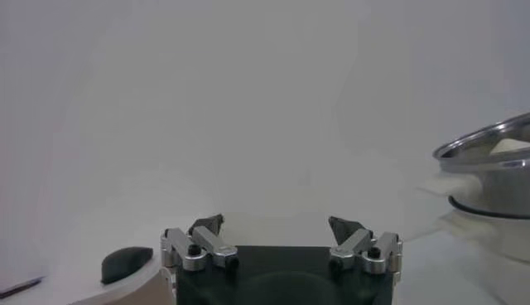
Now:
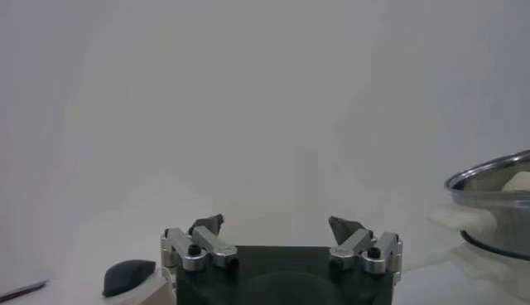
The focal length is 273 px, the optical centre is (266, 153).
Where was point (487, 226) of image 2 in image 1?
[473, 190]
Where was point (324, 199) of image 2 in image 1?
[316, 179]
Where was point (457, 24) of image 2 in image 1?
out of view
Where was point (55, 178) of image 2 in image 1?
[44, 173]
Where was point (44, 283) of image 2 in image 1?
[39, 279]
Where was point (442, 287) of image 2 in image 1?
[433, 255]
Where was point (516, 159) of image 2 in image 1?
[501, 127]
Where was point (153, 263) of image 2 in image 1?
[151, 250]
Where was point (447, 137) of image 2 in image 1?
[434, 111]
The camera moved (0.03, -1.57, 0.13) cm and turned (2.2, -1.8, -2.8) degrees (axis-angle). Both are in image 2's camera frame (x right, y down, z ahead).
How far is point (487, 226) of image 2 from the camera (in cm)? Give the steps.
Match in image 1: (473, 190)
Lens distortion: small
Corrected for the turn = (473, 190) rotated by (-2.2, 1.8, 2.8) degrees = (486, 212)
Shift in y = 212 − 226 = -14 px
Pixels from centre = 212 − 153 = 59 px
Depth = (focal length × move down − pixels from centre × move ahead) ÷ shift = (273 × (-1.57) − 59 × 0.13) ÷ (-14) = (-428.61 − 7.67) ÷ (-14) = -436.28 ÷ (-14) = 31.2 cm
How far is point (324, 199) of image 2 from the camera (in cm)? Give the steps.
Match in image 1: (316, 179)
Lens distortion: small
Corrected for the turn = (316, 179) rotated by (-2.2, 1.8, 2.8) degrees = (324, 192)
Shift in y = 192 − 199 = -7 px, too small to triangulate
Estimated depth ≈ 65.5 cm
